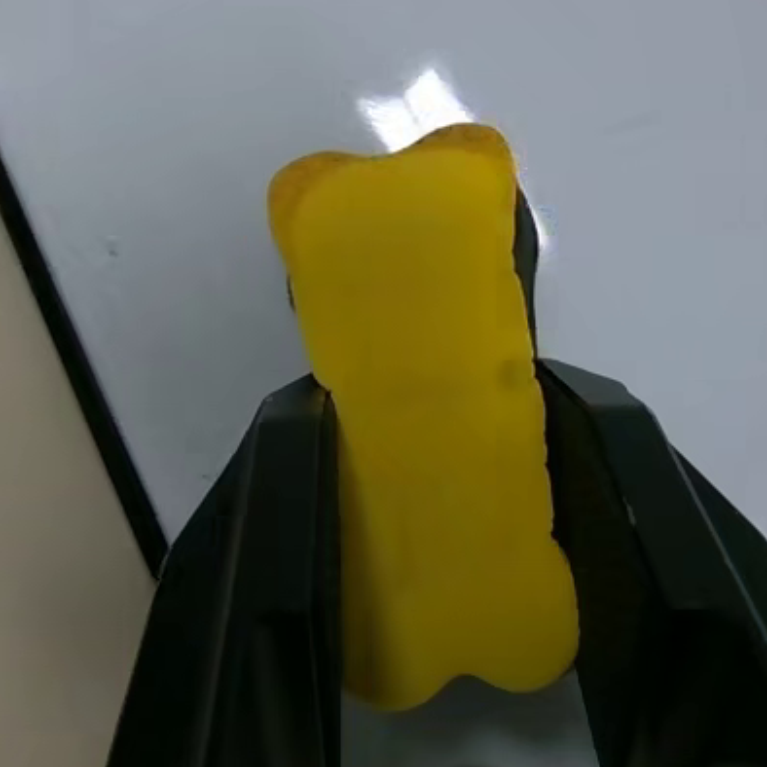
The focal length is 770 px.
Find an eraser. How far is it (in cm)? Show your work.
Position in the image: (431, 427)
Edge pixels: (386, 154), (473, 676)
Apparent size = √((473 - 386)² + (676 - 154)²) = 529 px
True size ≈ 5.8 cm
Distance from the camera = focal length × true size / apparent size = 770 × 5.8 / 529 = 8.4 cm
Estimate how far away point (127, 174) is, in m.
0.121
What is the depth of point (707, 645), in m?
0.062
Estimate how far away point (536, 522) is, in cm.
7.9
